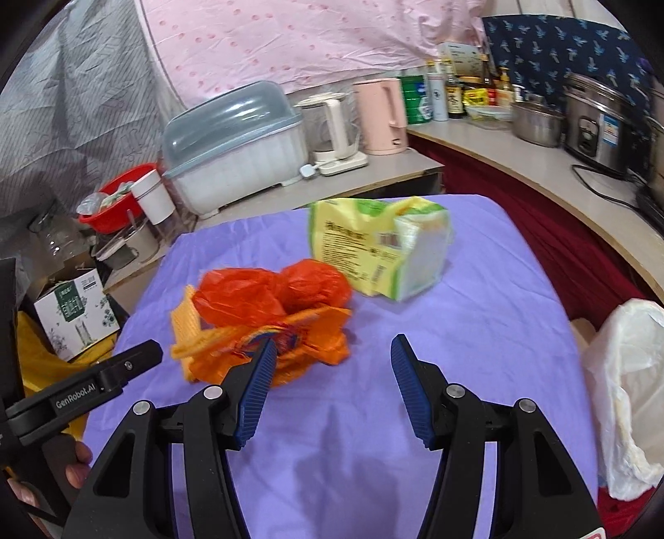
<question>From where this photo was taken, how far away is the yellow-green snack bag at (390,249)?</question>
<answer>0.276 metres</answer>
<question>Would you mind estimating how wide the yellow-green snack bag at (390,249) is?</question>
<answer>0.099 metres</answer>
